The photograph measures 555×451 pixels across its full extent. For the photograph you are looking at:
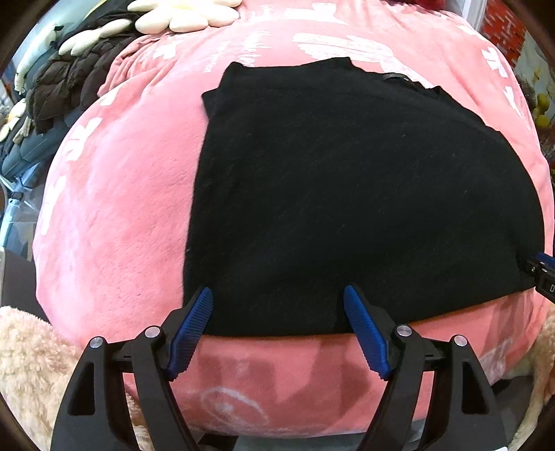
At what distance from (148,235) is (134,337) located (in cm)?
7.9

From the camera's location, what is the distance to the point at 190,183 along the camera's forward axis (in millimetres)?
153

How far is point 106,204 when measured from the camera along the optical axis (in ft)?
0.532

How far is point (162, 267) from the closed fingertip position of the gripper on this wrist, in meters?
0.081

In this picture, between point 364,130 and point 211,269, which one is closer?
point 211,269

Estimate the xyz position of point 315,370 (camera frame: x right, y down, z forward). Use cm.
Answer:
(2.2, 8.4, 11.1)

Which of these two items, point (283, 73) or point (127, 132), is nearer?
point (283, 73)

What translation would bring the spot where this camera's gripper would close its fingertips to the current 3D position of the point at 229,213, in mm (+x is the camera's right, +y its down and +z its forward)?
(-31, -47, 1)

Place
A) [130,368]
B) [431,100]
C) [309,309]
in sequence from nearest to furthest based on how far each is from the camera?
[130,368]
[309,309]
[431,100]

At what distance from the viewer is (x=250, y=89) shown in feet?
0.539

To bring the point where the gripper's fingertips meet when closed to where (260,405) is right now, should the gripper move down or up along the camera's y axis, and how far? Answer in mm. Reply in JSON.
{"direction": "down", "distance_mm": 75}

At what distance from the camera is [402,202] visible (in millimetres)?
128

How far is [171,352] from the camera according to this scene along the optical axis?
6.5 centimetres

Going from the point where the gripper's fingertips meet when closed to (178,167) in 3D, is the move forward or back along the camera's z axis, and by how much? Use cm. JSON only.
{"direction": "forward", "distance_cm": 3.0}

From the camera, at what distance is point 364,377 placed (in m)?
0.108

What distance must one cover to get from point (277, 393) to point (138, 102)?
1.382 feet

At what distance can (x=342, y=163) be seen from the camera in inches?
5.44

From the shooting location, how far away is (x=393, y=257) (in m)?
0.123

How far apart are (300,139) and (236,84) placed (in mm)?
95

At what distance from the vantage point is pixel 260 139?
0.145 meters

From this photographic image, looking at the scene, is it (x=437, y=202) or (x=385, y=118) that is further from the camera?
(x=385, y=118)

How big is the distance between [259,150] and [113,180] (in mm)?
165

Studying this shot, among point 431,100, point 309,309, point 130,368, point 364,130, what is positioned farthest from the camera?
point 431,100

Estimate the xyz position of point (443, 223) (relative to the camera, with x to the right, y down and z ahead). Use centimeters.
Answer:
(12.2, -0.7, 12.6)

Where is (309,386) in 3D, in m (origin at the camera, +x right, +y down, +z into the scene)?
(0.019, 0.096, 0.108)

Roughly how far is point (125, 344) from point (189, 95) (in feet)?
0.848

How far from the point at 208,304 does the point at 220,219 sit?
52 millimetres
